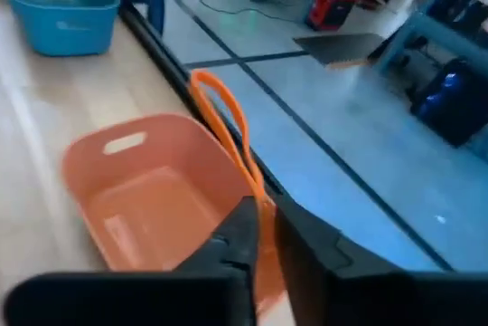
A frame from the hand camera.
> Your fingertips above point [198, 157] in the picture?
no
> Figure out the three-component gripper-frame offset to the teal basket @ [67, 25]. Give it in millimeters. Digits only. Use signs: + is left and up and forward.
[182, 82, 233]
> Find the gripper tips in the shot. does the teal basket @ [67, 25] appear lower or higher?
higher
